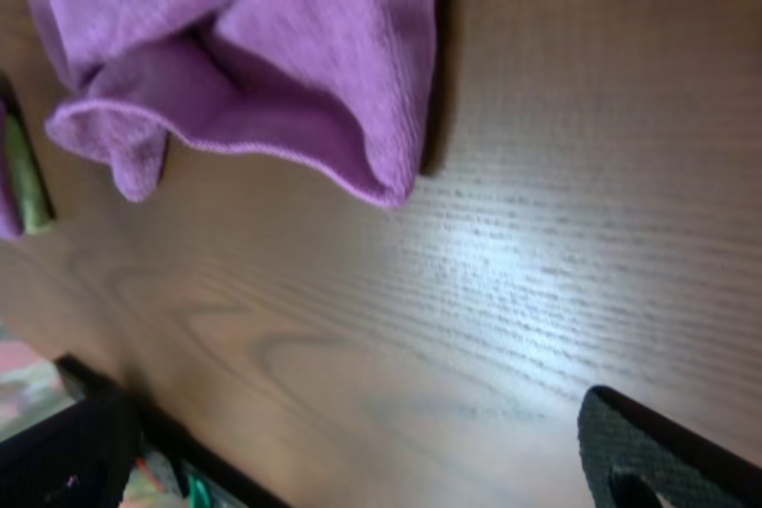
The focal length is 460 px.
Seen from the wrist camera, the purple cloth at [285, 78] is offset from the fingertips by 3.1 cm to the left.
The gripper, to aim squarely at the purple cloth at [285, 78], must move in the image up.
To be level with the purple cloth at [285, 78], the gripper must still advance 14.8 cm.
